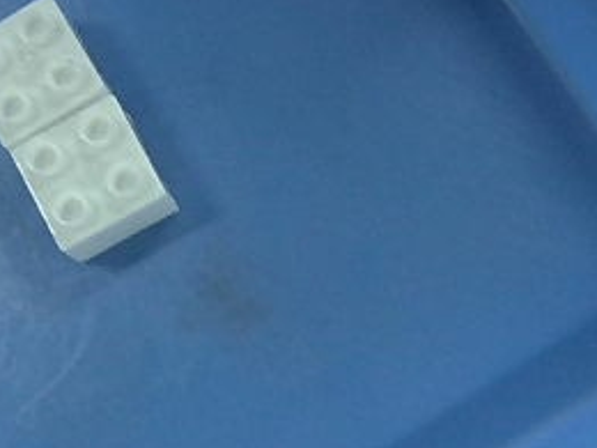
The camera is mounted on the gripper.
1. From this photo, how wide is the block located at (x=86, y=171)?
Just about 3.1 centimeters.
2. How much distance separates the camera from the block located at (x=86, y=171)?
28.2 centimeters.
